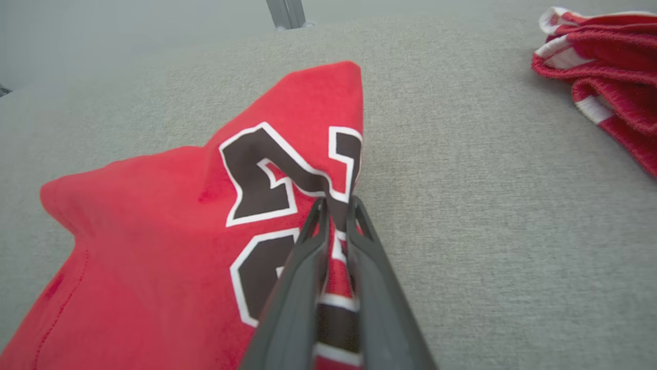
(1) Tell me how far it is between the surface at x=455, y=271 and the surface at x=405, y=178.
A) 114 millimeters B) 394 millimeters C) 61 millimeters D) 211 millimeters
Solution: C
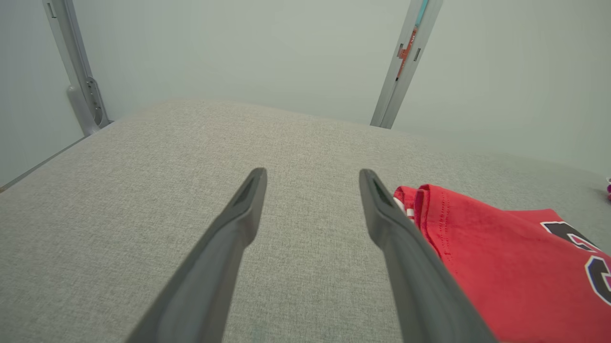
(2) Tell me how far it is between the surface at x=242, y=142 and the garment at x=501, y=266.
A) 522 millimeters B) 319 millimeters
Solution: B
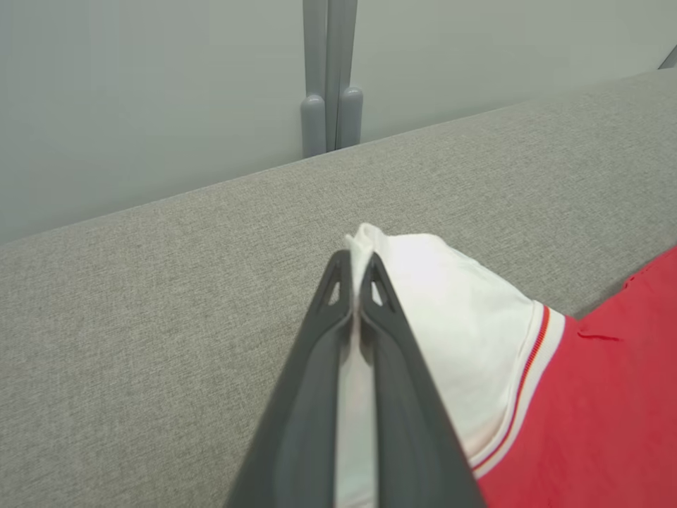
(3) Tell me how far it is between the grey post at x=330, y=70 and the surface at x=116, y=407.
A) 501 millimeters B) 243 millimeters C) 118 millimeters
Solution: A
